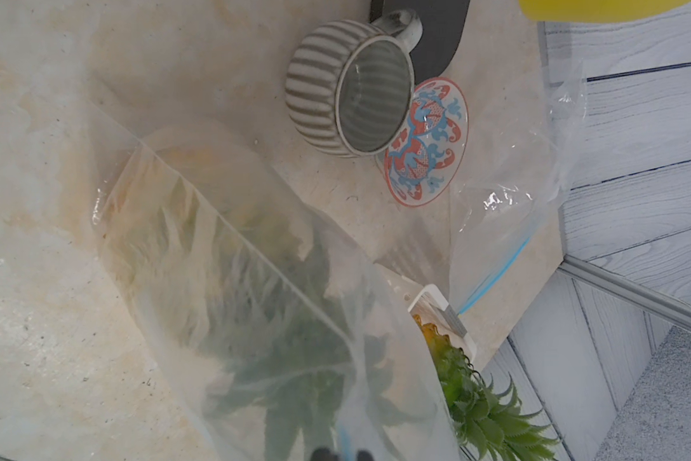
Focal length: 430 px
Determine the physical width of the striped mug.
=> ~10.6 centimetres
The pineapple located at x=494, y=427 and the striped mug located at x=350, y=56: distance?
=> ~37.9 centimetres
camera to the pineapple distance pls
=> ~45.1 centimetres
